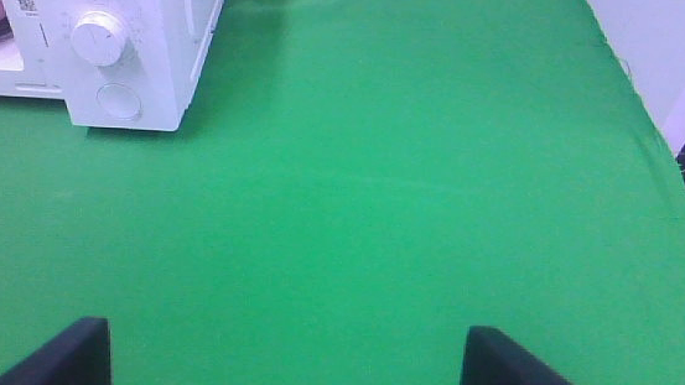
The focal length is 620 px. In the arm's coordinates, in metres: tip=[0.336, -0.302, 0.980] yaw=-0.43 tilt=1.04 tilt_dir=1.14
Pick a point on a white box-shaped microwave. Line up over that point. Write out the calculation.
White box-shaped microwave: pixel (162, 4)
Spot straight below the gripper: below the picture
Error right in the picture: about -0.088 m
Error up in the picture: about 0.351 m
Picture right, in the arm's axes = (cos(yaw), sin(yaw)) = (cos(-0.43), sin(-0.43)) = (0.909, -0.417)
Picture up, in the arm's axes = (-sin(yaw), cos(yaw)) = (0.417, 0.909)
Move = error right * picture right + error up * picture up = -0.088 * (0.909, -0.417) + 0.351 * (0.417, 0.909) = (0.066, 0.356) m
Goal = tip + move = (0.336, -0.302) + (0.066, 0.356) = (0.402, 0.054) m
Distance to move = sqrt(0.066^2 + 0.356^2) = 0.362 m
Lined up already (within 0.02 m)? 0.362 >= 0.02, so no
